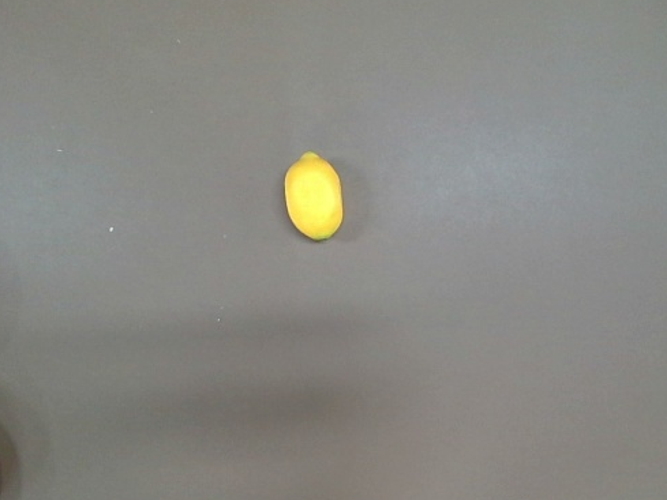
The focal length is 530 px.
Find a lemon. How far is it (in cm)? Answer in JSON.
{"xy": [313, 184], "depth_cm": 54.6}
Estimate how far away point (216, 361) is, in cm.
63.2
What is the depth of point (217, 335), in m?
0.626
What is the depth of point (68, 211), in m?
0.603
